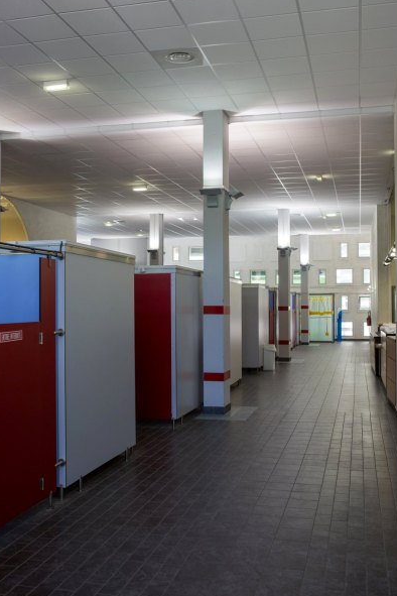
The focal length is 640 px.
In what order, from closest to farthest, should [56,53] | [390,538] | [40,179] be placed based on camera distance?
1. [390,538]
2. [56,53]
3. [40,179]

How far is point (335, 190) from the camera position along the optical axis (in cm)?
1538

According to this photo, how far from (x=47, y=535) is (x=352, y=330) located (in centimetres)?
2587

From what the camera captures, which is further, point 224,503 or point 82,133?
point 82,133

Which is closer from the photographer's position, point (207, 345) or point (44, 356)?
point (44, 356)

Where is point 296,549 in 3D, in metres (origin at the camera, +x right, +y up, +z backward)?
(0.59, -1.50, -3.84)

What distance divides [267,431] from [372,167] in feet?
23.6

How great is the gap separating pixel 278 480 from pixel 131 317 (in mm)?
2012

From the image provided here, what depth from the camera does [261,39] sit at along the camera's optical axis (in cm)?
655

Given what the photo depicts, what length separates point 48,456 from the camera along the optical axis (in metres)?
4.62

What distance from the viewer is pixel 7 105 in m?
8.72

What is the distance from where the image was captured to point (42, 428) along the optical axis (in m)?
4.53

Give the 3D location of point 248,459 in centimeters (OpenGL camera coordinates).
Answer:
(48, -154, -614)

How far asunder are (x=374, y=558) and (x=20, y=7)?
536 cm

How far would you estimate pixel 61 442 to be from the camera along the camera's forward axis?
4.77 metres

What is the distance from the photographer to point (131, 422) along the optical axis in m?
6.10

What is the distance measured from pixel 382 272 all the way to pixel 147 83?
33.9 feet

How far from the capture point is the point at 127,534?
4.10 meters

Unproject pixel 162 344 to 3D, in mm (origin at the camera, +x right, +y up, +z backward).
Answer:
(-444, -575, -7935)

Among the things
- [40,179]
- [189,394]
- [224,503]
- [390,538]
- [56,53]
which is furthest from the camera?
[40,179]

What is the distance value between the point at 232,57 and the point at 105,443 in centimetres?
435

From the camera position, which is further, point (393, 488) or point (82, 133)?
point (82, 133)

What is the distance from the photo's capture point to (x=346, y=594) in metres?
3.21
